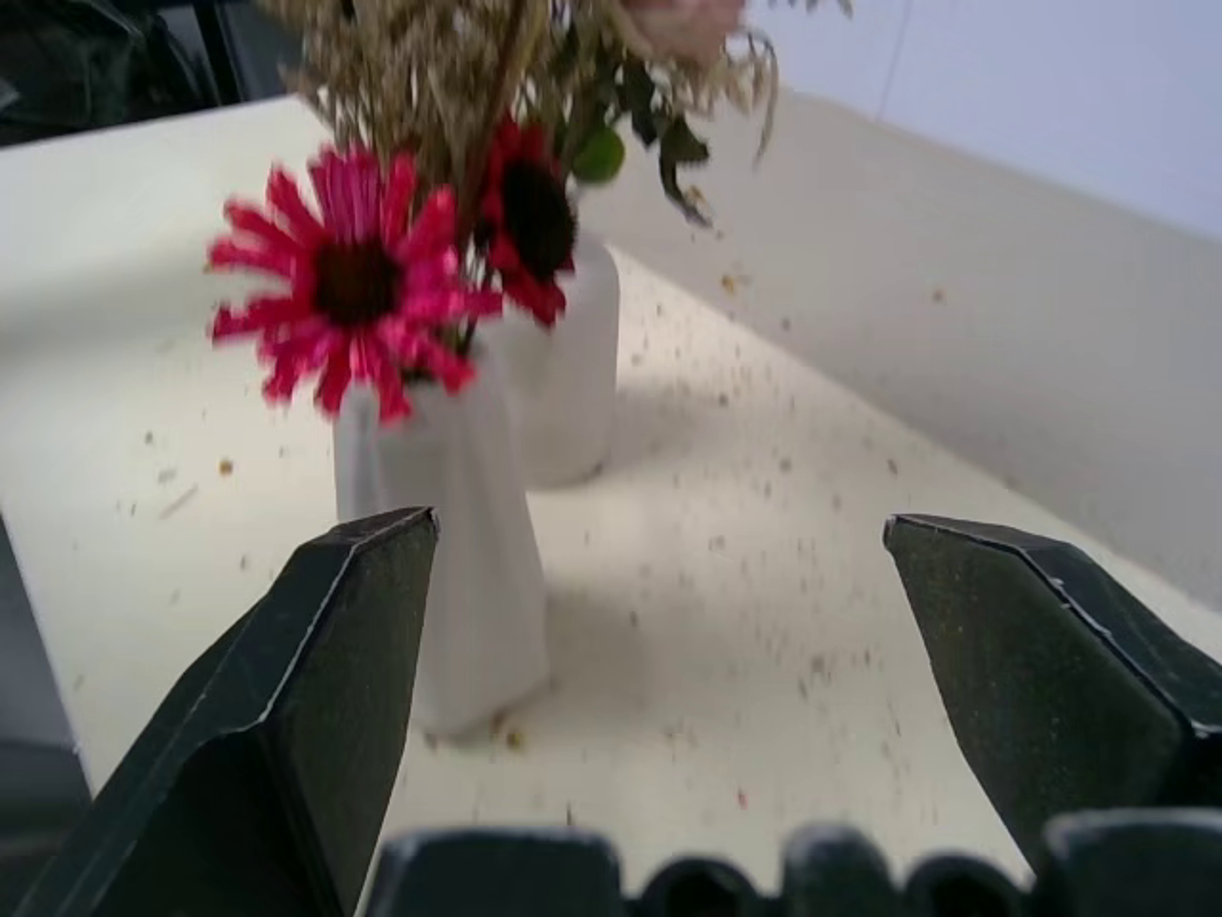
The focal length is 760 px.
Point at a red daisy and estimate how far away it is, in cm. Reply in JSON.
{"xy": [371, 272], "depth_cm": 14.3}
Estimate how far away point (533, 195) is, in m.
0.169
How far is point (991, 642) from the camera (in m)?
0.081
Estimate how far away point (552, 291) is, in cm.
17.9
